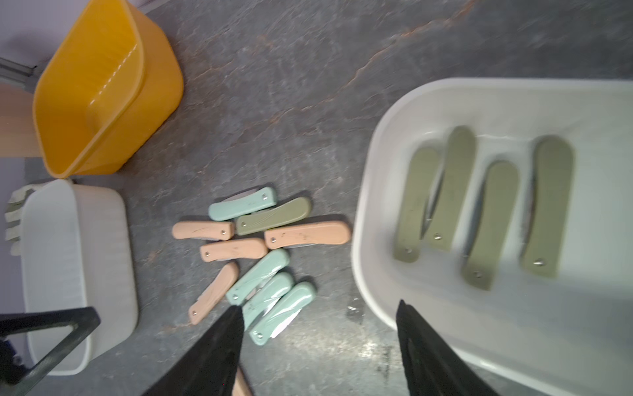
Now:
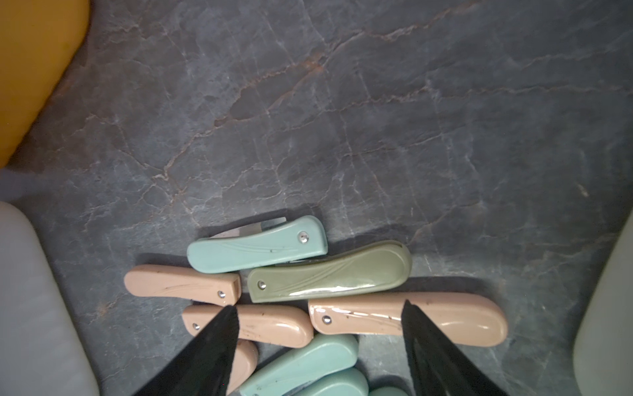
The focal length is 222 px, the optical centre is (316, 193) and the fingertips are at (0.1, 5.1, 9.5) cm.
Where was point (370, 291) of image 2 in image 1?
[292, 221]
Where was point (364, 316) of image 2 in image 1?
[289, 235]
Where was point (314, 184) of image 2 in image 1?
[272, 172]
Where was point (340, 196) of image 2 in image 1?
[283, 177]
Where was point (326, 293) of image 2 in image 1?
[273, 225]
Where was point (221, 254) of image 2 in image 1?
[226, 208]
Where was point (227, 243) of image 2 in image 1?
[229, 202]
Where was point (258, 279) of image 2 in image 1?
[242, 220]
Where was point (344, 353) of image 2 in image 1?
[280, 258]
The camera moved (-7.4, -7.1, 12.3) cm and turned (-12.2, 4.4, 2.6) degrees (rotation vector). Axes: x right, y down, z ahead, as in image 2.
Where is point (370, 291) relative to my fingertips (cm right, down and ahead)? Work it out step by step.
Same point in image 1: (292, 221)
Lens distortion: small
Without the rotation = (292, 221) rotated by (12.2, -4.4, -2.6) degrees = (275, 175)
Disparity in y = 175 - 291 = -116 px
Pixels from centre = 175 - 193 = -18 px
Depth = (focal length * move down - pixels from centre * move ahead) / disparity = (222 * (-7.1) - (-18) * 12.3) / (-116) = (-1576.2 - (-221.4)) / (-116) = -1354.8 / (-116) = 11.7 cm
Right of the camera ~ 2.8 cm
Down from the camera ~ 4.8 cm
Offset = (right, down, depth) - fingertips = (2.8, 4.8, 11.7) - (0.1, 5.1, 9.5) = (2.7, -0.3, 2.2) cm
Between the fingers? no
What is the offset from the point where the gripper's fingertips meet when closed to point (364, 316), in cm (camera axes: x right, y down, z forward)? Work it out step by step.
Same point in image 1: (289, 235)
Lens distortion: small
Without the rotation = (289, 235) rotated by (12.2, -4.4, -2.6) degrees = (273, 189)
Disparity in y = 189 - 316 = -127 px
Pixels from centre = 189 - 193 = -4 px
Depth = (focal length * move down - pixels from centre * move ahead) / disparity = (222 * (-7.1) - (-4) * 12.3) / (-127) = (-1576.2 - (-49.2)) / (-127) = -1527 / (-127) = 12.0 cm
Right of the camera ~ 2.5 cm
Down from the camera ~ 6.2 cm
Offset = (right, down, depth) - fingertips = (2.5, 6.2, 12.0) - (0.1, 5.1, 9.5) = (2.4, 1.1, 2.5) cm
Between the fingers? no
